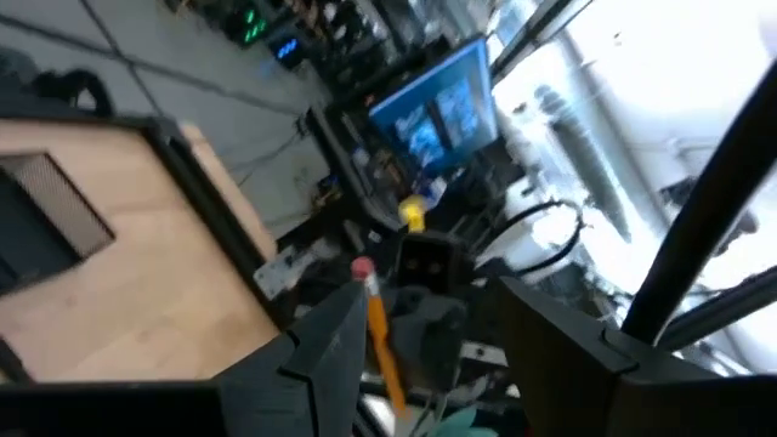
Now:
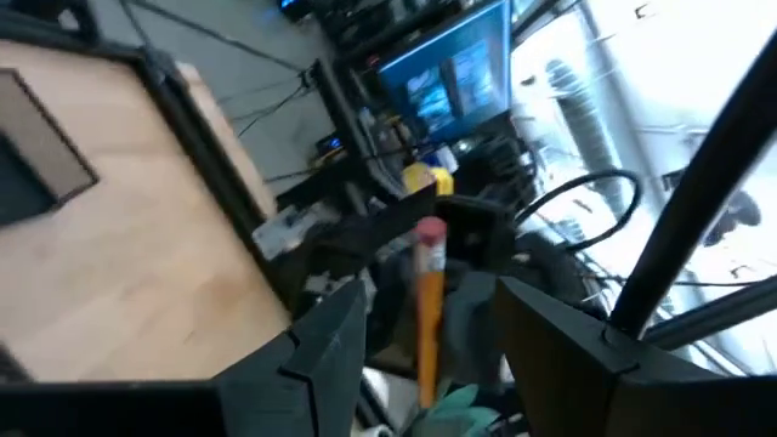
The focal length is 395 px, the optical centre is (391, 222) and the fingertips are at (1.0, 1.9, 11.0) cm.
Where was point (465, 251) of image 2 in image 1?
[426, 279]
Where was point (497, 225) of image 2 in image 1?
[453, 255]
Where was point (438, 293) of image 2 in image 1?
[383, 316]
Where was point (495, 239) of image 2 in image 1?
[453, 268]
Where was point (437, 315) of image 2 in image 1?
[386, 333]
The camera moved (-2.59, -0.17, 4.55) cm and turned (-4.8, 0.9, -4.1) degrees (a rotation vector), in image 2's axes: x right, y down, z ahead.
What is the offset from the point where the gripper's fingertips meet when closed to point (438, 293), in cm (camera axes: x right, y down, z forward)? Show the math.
Match in image 1: (383, 316)
Lens distortion: small
With the camera's turn undone = (383, 316) rotated by (4.8, -0.9, 4.1) degrees = (372, 281)
Disparity in x = 372 - 438 = -66 px
Pixels from centre = 372 - 391 = -19 px
Depth = (focal length × move right - pixels from centre × move ahead) / disparity = (395 × (-2.59) - (-19) × 4.55) / (-66) = (-1023.05 - (-86.45)) / (-66) = -936.6 / (-66) = 14.2 cm
Right of the camera = (x - centre x) × depth / focal length = (438 - 391) × 14.2 / 395 = 1.7 cm
Down from the camera = (y - centre y) × depth / focal length = (293 - 222) × 14.2 / 395 = 2.6 cm
Offset = (right, down, depth) - fingertips = (1.7, 2.6, 14.2) - (1.0, 1.9, 11.0) = (0.7, 0.7, 3.2) cm
Between the fingers? no
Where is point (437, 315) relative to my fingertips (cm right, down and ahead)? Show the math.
Match in image 1: (386, 333)
Lens distortion: small
With the camera's turn undone = (386, 333) rotated by (4.8, -0.9, 4.1) degrees = (373, 297)
Disparity in x = 373 - 437 = -64 px
Pixels from centre = 373 - 391 = -18 px
Depth = (focal length × move right - pixels from centre × move ahead) / disparity = (395 × (-2.59) - (-18) × 4.55) / (-64) = (-1023.05 - (-81.9)) / (-64) = -941.15 / (-64) = 14.7 cm
Right of the camera = (x - centre x) × depth / focal length = (437 - 391) × 14.7 / 395 = 1.7 cm
Down from the camera = (y - centre y) × depth / focal length = (315 - 222) × 14.7 / 395 = 3.5 cm
Offset = (right, down, depth) - fingertips = (1.7, 3.5, 14.7) - (1.0, 1.9, 11.0) = (0.7, 1.6, 3.7) cm
Between the fingers? no
